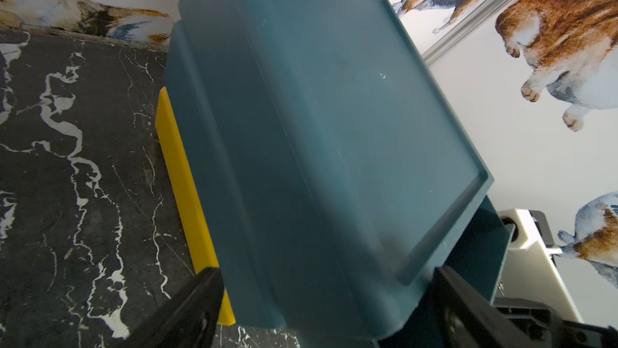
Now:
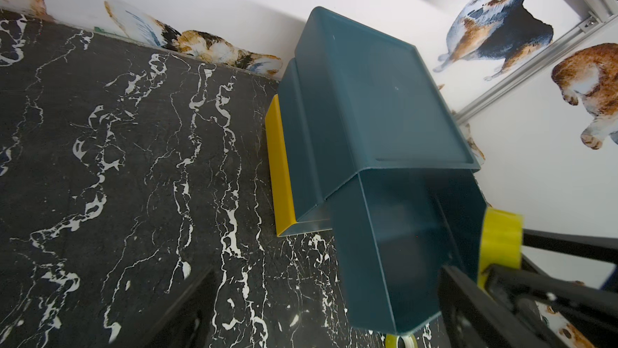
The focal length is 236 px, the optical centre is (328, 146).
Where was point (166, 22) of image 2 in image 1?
out of view
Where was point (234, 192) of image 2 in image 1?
[114, 276]
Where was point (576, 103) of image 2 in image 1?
[518, 55]
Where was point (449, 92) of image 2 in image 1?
hidden
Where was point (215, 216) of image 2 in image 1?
[77, 340]
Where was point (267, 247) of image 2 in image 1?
hidden
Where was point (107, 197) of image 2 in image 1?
out of view
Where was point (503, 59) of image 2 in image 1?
[452, 8]
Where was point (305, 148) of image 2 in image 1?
[232, 212]
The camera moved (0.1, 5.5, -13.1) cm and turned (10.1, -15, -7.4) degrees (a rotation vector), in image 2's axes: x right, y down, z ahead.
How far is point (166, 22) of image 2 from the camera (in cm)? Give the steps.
In image 1: out of view, so can't triangulate
Depth by eye ≈ 40.5 cm
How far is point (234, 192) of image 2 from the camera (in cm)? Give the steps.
In image 1: (114, 276)
Lens distortion: small, but non-square pixels can throw off triangulation
Depth by eye ≈ 35.5 cm
